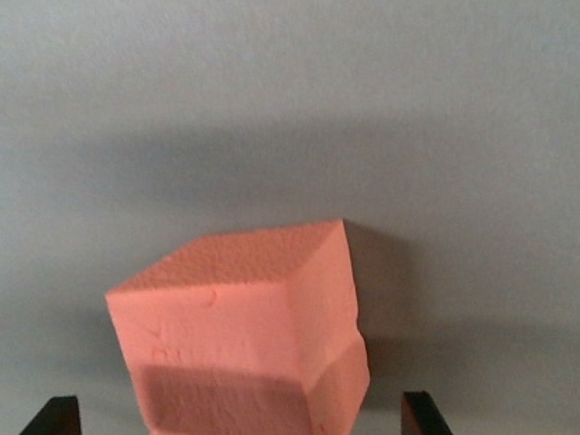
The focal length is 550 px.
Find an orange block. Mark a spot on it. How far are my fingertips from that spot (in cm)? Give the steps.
Where the fingertips would meet: pixel (242, 406), depth ≈ 16.4 cm
Orange block: pixel (247, 353), depth ≈ 14.0 cm
Forward = object depth - fingertip depth = 14.0 - 16.4 = -2.4 cm
Right of the fingertips ≈ 0.3 cm
Down from the fingertips ≈ -2.2 cm
Straight-line distance = √(forward² + right² + down²) = √((-2.4)² + 0.3² + (-2.2)²) = 3.3 cm
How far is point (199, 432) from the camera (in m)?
0.152
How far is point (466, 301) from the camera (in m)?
0.181
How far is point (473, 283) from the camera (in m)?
0.179
